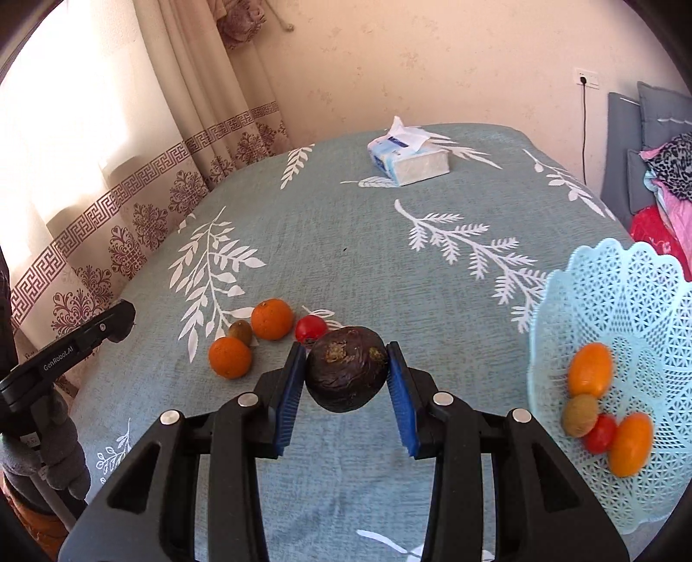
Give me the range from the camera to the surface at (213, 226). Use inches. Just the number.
17.8
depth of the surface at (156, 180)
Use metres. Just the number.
0.522
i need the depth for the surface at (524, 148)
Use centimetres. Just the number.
37.5
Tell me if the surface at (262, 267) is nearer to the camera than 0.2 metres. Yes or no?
No.
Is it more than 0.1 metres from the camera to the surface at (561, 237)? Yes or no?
Yes.
